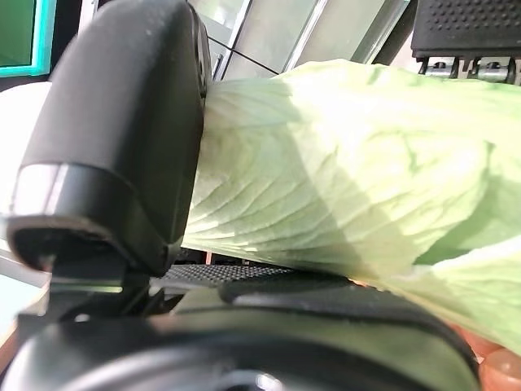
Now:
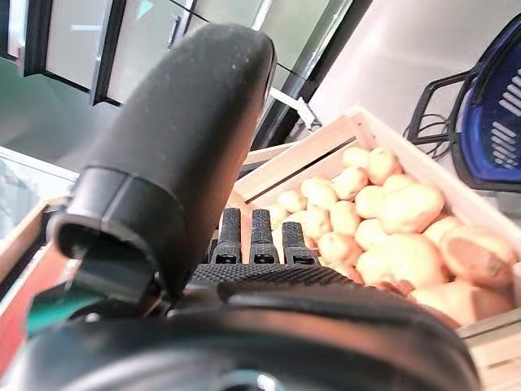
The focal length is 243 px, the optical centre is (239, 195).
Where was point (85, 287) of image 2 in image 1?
on the gripper
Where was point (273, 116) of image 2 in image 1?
hidden
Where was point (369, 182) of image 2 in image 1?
hidden
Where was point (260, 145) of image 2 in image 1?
hidden
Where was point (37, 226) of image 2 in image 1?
hidden
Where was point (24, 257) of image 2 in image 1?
hidden
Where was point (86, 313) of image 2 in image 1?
on the gripper
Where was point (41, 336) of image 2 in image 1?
on the gripper
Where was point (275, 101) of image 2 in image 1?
hidden
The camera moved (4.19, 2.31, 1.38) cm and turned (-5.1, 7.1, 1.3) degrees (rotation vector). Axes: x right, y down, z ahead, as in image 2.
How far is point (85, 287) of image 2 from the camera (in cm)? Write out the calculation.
In image 1: it moves with the camera, so can't triangulate
Estimated depth: about 5.0 cm
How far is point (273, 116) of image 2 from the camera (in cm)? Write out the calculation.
In image 1: hidden, so can't triangulate
Estimated depth: about 165.1 cm
